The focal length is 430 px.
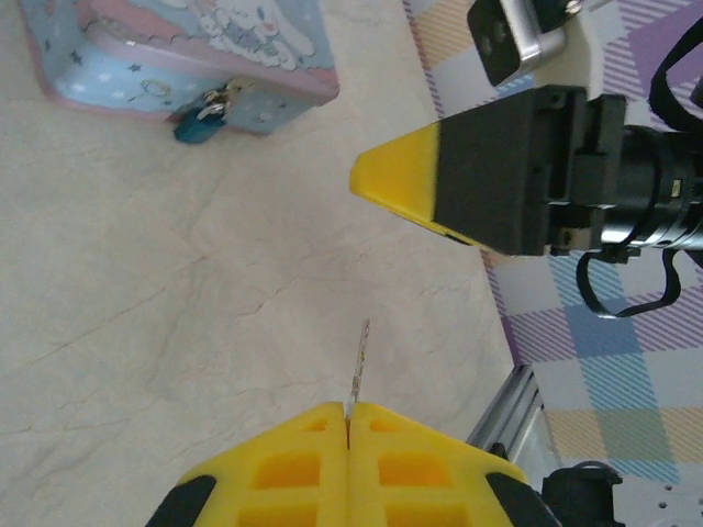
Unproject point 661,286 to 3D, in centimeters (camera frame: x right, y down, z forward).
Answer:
(45.0, 3.0, 60.6)

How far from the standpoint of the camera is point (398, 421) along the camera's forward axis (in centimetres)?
8.1

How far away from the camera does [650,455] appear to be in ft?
2.157

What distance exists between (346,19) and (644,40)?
39.3 cm

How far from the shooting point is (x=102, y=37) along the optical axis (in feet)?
0.607

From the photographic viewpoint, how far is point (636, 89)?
57.3 cm

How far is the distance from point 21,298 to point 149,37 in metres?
0.136

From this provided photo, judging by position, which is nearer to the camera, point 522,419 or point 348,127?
point 348,127

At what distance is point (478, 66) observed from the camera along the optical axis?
0.677m

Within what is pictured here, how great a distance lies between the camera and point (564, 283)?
67.7 cm

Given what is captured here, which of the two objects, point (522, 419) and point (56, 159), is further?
point (522, 419)

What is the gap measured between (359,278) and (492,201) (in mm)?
261

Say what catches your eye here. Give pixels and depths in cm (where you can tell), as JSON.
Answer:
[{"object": "key", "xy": [360, 360]}, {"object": "padlock", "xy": [201, 119], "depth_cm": 27.1}, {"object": "table", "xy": [165, 328], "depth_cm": 25.2}]

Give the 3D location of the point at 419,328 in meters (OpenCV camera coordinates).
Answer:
(0.081, 0.070, 0.473)

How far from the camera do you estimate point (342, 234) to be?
403 millimetres

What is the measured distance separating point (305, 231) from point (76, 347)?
19.5 cm

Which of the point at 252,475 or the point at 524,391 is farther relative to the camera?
the point at 524,391

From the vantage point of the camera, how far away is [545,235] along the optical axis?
6.27 inches
